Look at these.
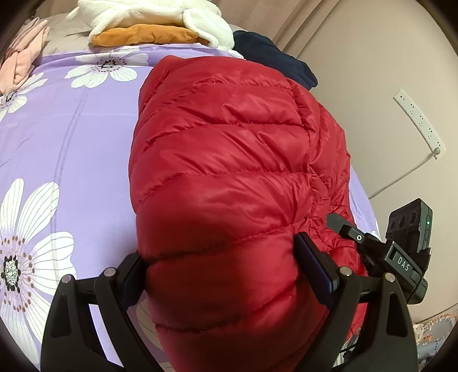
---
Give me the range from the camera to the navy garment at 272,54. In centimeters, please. 42.5cm
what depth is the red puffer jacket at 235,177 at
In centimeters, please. 8.3cm
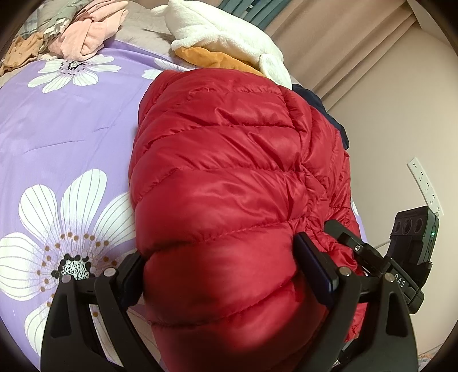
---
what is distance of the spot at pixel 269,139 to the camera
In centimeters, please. 10.3cm
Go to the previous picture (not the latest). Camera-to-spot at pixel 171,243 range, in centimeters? 7.5cm
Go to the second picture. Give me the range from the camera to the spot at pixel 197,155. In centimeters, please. 8.7cm
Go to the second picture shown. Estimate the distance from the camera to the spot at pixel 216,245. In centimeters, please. 7.4cm
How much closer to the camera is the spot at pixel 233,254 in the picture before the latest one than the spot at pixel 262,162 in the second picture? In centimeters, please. 2.5cm
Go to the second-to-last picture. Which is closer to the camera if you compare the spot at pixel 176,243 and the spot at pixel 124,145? The spot at pixel 176,243
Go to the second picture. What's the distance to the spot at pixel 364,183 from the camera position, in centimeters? 101.0cm
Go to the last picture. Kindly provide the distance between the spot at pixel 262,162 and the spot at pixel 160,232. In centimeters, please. 6.7cm
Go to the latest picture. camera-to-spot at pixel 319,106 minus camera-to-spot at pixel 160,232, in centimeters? 49.8cm
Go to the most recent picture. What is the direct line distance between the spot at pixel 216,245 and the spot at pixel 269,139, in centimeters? 6.8cm
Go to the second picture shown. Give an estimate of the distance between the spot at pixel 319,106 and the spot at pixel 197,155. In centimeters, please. 68.3cm
